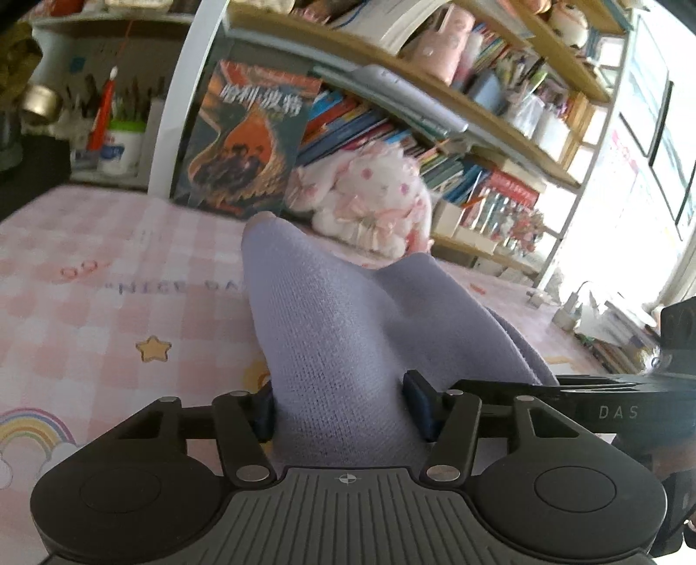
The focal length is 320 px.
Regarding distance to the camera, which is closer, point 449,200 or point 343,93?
point 343,93

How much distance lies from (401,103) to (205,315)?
1.559ft

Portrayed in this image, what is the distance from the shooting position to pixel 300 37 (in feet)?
1.34

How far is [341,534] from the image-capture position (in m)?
0.04

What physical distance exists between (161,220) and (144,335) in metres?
0.23

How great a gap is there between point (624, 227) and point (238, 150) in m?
1.87

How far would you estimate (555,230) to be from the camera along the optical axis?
2.526ft

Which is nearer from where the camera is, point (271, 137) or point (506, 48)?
point (271, 137)

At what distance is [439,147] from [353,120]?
206mm

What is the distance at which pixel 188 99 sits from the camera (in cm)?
36.1

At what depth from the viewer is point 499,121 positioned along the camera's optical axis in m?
0.53

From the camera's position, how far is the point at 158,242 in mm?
308

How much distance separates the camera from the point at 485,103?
500 millimetres

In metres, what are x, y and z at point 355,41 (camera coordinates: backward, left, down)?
(-0.394, -0.010, -0.406)

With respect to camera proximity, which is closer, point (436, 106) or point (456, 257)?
point (436, 106)

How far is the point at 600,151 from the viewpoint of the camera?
2.002ft

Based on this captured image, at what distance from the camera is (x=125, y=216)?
333mm

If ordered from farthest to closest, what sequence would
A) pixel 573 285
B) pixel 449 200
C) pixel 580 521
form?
1. pixel 573 285
2. pixel 449 200
3. pixel 580 521

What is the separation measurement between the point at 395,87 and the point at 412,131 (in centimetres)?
15.2

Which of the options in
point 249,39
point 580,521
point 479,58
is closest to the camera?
point 580,521

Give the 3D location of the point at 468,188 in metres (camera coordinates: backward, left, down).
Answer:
(-0.678, -0.274, -0.255)

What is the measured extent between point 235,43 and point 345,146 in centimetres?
37.7

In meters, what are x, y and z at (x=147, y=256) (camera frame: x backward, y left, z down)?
(-0.279, 0.202, -0.043)
